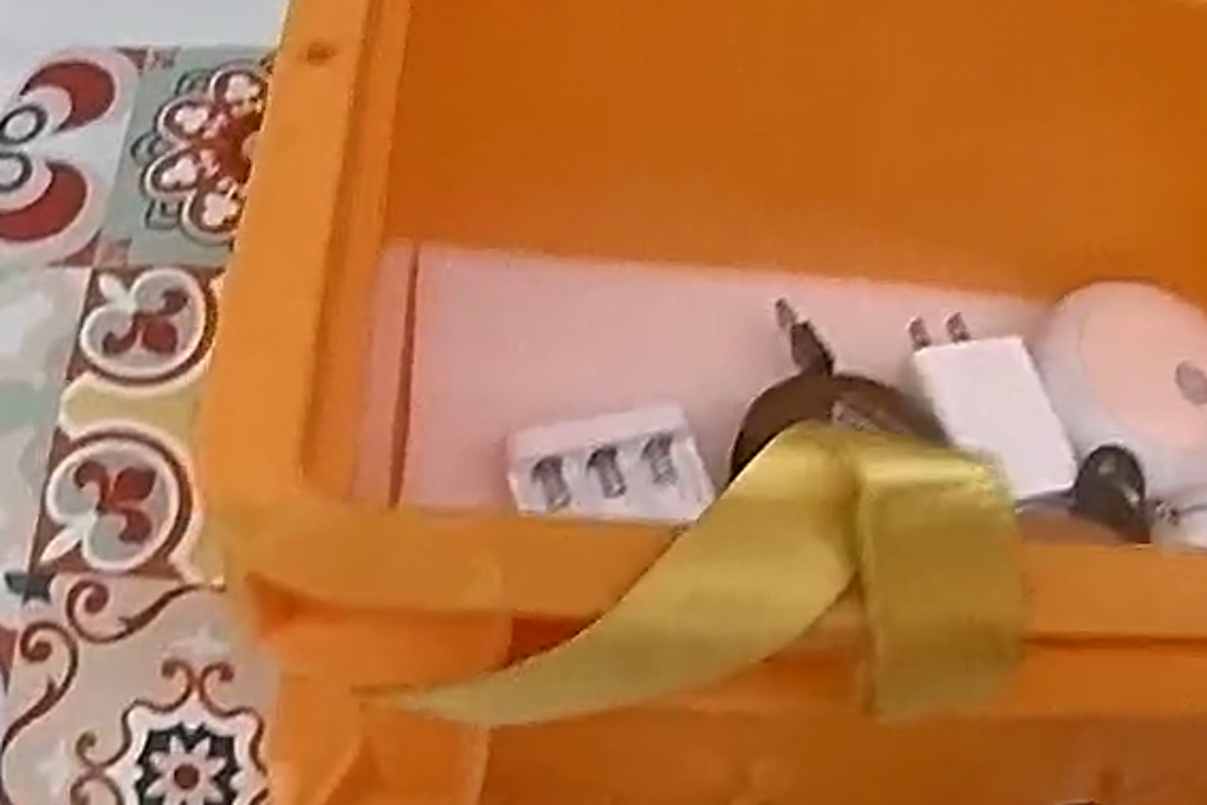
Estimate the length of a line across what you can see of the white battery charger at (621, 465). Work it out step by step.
Real size ≈ 4.7 cm
Edges: (508, 465), (704, 465)
Size in the image = 704 - 508 = 196 px
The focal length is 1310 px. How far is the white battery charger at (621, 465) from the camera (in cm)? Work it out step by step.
Distance = focal length * real size / size in the image = 1310 * 4.7 / 196 = 31.4 cm
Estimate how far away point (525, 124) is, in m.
0.320
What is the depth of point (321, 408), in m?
0.176
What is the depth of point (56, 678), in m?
0.299
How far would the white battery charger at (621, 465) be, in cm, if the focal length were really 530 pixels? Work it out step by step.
Distance = focal length * real size / size in the image = 530 * 4.7 / 196 = 12.7 cm
